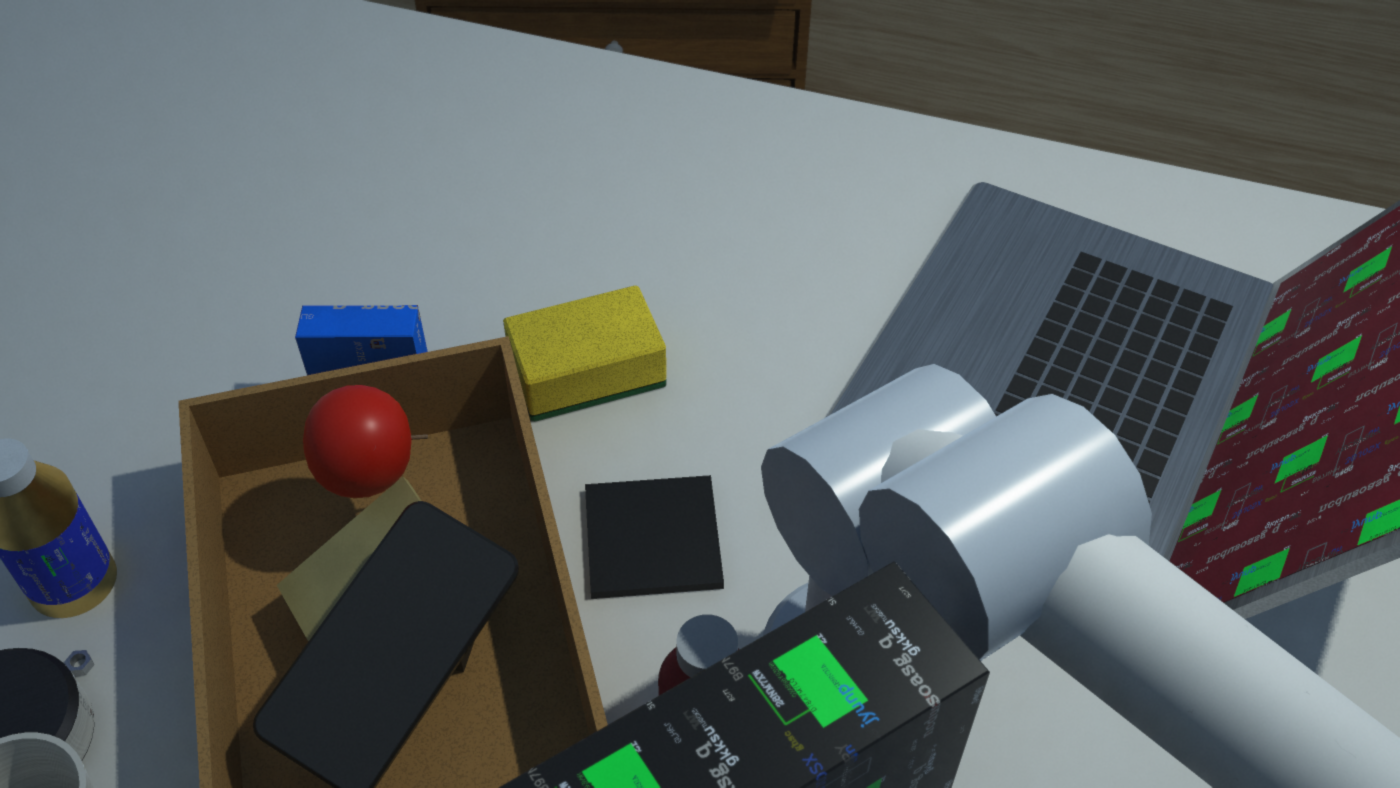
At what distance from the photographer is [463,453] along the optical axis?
921 mm

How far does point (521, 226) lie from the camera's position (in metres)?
1.060

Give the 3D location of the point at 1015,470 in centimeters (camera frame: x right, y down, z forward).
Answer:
(12.6, 3.1, 57.0)

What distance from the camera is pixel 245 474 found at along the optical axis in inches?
35.80

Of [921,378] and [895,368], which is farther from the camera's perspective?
[895,368]

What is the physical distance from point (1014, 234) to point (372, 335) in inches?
18.39

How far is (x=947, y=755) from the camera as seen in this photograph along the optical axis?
1.789 ft

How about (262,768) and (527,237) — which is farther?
(527,237)

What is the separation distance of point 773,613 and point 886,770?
0.983ft

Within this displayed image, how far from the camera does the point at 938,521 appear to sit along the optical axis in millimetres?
554

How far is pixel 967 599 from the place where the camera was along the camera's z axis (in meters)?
0.559

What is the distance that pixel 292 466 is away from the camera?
91.4 centimetres

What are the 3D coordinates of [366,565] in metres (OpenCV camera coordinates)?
(-0.178, 0.092, 0.764)

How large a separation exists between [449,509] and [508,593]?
0.243 feet

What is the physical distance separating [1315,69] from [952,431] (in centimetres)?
224.6

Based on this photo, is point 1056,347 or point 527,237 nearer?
point 1056,347

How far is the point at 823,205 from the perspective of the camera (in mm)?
1077
